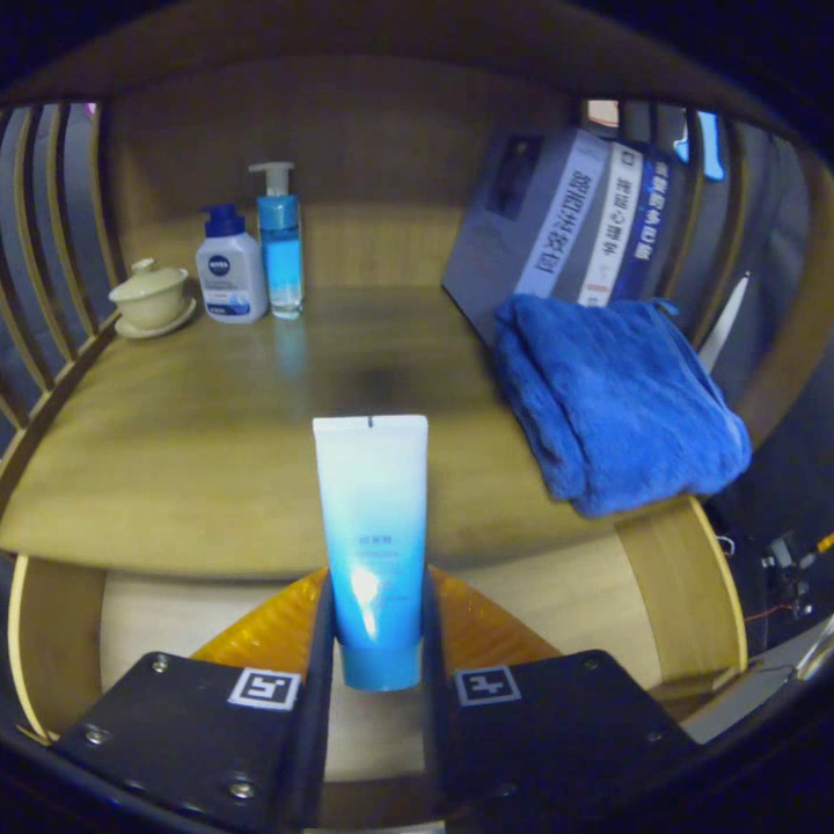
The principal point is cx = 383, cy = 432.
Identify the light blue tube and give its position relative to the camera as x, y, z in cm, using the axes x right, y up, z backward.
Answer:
[-0.4, -0.5, -10.7]
